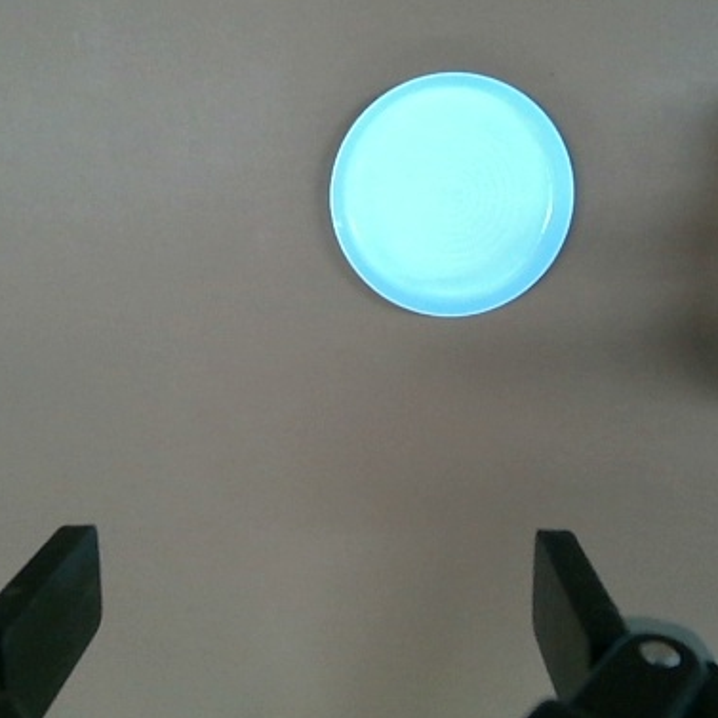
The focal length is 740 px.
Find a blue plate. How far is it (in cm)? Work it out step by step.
Pixel: (452, 183)
Opposite edges: (330, 194), (574, 194)
Apparent size = 574 - 330 = 244 px
True size ≈ 18.8 cm
Depth = focal length × true size / apparent size = 740 × 18.8 / 244 = 57.0 cm
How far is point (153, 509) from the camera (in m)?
0.634
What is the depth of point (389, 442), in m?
0.619
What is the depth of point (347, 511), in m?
0.629
